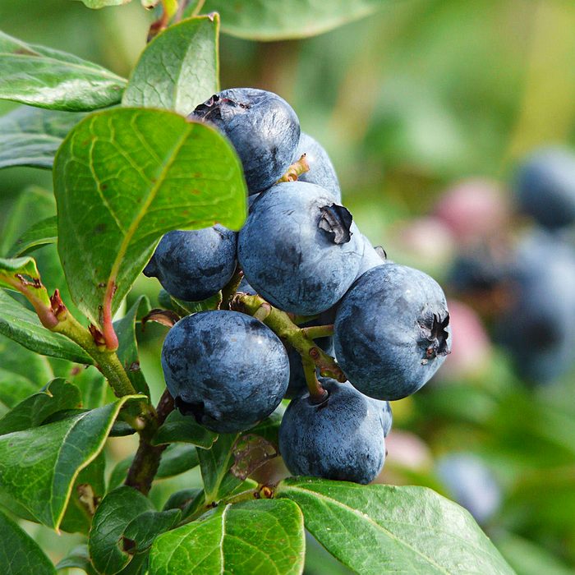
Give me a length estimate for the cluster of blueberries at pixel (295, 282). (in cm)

About 4.8 centimetres.

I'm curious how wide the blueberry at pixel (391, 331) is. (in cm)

About 1.6 centimetres.

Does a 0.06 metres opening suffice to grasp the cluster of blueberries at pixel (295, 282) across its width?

Yes.

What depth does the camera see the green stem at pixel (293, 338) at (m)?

About 0.155 metres.

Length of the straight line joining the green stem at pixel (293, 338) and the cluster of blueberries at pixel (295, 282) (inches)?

About 0.4 inches.

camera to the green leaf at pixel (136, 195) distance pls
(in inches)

About 5.5 inches.

